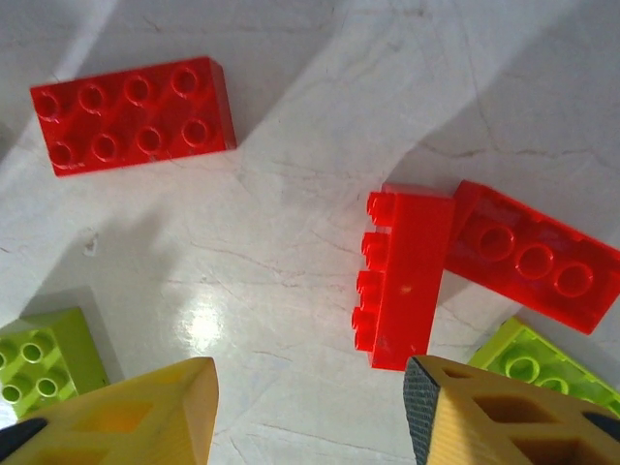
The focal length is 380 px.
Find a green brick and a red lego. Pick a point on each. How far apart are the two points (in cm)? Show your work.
Green brick: pixel (50, 363), depth ≈ 15.5 cm
Red lego: pixel (160, 111), depth ≈ 12.7 cm
Offset in the image plane ≈ 10.9 cm
Depth offset = 15.5 − 12.7 = 2.8 cm
Distance = √(offset in the image plane² + depth offset²) = √(10.9² + 2.8²) = 11.3 cm
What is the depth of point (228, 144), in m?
0.136
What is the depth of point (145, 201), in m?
0.156
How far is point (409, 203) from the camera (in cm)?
12.1
